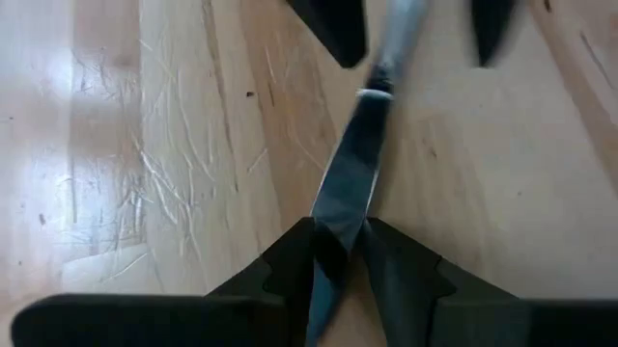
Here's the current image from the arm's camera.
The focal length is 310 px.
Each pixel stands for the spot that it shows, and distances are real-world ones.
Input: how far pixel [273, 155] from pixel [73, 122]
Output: about 9.6 cm
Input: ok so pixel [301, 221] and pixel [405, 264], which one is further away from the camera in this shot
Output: pixel [301, 221]
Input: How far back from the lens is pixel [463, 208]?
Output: about 9.2 cm
